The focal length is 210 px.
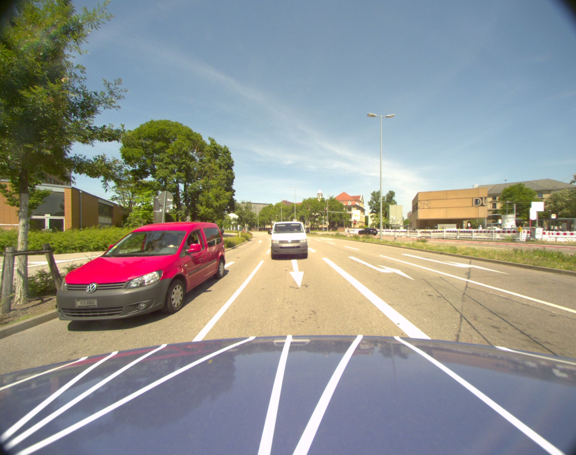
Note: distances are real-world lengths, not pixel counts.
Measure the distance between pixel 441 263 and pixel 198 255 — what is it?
946cm

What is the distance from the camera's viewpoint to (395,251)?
13.6 m

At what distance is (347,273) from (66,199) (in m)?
28.3

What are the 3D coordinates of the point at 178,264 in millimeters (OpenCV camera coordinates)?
(-2266, 765, 4315)

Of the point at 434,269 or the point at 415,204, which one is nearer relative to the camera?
the point at 434,269

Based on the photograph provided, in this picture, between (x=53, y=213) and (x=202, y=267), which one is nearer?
(x=202, y=267)

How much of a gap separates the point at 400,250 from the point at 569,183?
9136cm

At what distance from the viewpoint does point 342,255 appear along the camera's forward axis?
1218cm

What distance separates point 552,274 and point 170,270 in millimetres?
10330

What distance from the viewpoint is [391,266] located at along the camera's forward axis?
8.58 meters

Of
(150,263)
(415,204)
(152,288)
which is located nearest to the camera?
(152,288)

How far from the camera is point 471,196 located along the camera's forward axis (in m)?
32.9

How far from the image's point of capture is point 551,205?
78018 mm

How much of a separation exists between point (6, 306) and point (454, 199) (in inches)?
1748

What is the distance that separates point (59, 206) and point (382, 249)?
105ft

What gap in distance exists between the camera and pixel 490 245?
57.9ft

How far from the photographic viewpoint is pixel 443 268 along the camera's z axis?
7934 mm

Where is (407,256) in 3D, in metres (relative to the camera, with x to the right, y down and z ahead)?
(6.53, 1.57, 11.29)

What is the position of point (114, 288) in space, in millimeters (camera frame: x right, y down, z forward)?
(-2739, 954, 3298)

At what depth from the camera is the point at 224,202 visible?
14.8 metres

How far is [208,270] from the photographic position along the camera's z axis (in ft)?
18.4

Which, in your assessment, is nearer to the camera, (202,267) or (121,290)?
(121,290)

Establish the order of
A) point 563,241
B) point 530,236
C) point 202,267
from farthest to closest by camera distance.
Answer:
1. point 563,241
2. point 530,236
3. point 202,267
